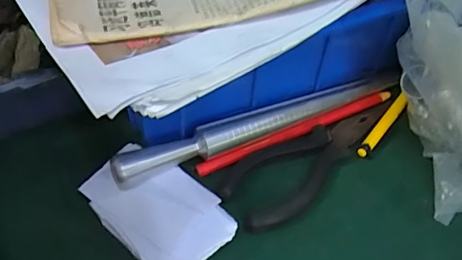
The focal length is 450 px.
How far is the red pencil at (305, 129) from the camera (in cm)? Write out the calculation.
Opposite edges: (196, 171), (389, 91)
Real span parallel to the image plane: about 15.4 cm
Span in the image = sqrt((389 - 196)^2 + (171 - 91)^2) = 209 px
Distance from the camera = focal length * real span / span in the image = 450 * 15.4 / 209 = 33.2 cm
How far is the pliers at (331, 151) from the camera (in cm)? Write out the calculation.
Opposite edges: (218, 190), (390, 104)
Real span parallel to the image plane: about 13.6 cm
Span in the image = sqrt((390 - 218)^2 + (190 - 104)^2) = 192 px
Distance from the camera = focal length * real span / span in the image = 450 * 13.6 / 192 = 31.9 cm
